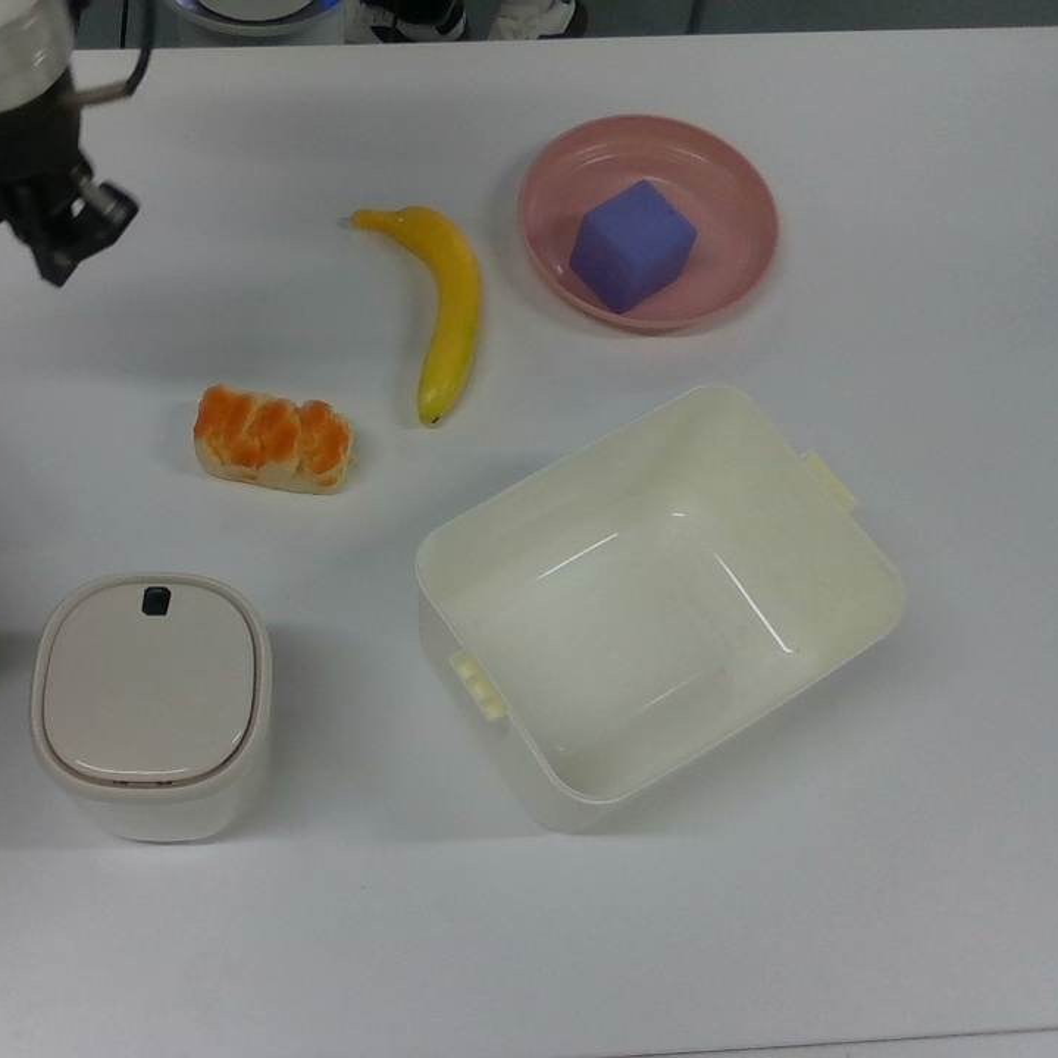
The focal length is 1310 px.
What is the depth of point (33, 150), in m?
0.632
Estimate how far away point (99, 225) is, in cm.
68.2
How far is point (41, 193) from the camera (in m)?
0.682
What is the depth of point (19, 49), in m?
0.568
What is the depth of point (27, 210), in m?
0.696
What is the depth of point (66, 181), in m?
0.664
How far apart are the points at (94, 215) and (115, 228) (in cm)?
1.6
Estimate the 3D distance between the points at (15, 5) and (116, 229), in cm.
15.0
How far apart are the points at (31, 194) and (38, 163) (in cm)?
3.6
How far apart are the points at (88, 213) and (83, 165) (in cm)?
2.7
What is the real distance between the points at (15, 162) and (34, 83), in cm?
5.4
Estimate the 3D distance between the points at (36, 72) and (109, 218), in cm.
10.7
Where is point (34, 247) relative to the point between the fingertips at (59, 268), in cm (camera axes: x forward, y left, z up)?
-3.3, 0.7, 0.5
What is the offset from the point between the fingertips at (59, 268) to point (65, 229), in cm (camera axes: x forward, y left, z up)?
-5.2, -1.5, 1.1
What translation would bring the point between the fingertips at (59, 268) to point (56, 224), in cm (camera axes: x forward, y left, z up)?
-6.0, -1.2, 1.2
